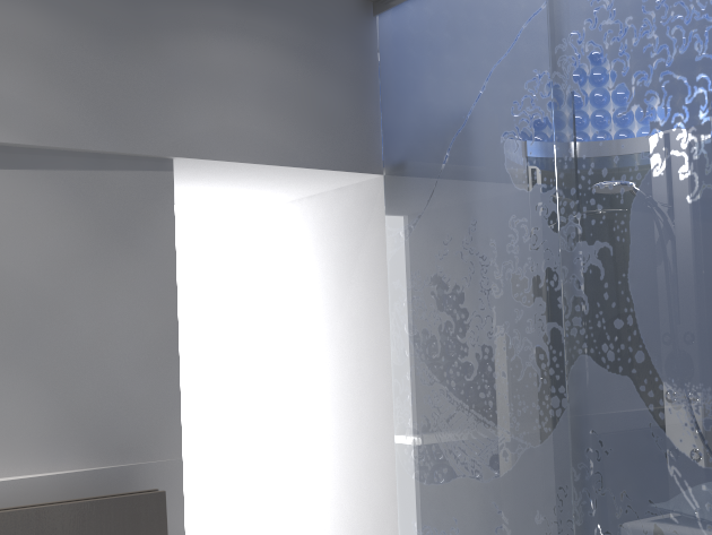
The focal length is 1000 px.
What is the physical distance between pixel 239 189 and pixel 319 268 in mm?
535

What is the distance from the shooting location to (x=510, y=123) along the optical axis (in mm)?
3593

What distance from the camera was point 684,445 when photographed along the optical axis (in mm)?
2917

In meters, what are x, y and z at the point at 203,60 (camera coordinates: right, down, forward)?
(-0.57, -0.78, 3.81)

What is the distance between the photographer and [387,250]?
13.8ft

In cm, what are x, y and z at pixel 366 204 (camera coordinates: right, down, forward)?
(5, -28, 438)

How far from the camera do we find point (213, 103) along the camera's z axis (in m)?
3.82

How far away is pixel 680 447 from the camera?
2.93m

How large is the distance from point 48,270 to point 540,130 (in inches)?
69.1

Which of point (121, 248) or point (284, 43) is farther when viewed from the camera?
point (284, 43)

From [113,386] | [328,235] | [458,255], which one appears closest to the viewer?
[113,386]

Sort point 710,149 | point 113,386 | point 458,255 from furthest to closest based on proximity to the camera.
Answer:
1. point 458,255
2. point 113,386
3. point 710,149

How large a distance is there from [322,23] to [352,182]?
701 mm

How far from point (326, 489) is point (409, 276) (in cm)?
119

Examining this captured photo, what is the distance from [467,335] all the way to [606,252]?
771 millimetres

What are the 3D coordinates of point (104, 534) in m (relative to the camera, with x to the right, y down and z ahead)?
(-0.81, 0.86, 3.24)

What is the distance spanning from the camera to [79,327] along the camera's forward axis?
3.48m

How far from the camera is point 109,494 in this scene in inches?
131

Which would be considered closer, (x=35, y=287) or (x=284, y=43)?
(x=35, y=287)

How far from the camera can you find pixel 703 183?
2.88m

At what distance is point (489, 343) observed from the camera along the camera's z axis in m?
3.67

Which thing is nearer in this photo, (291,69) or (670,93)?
(670,93)

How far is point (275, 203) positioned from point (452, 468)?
1749mm
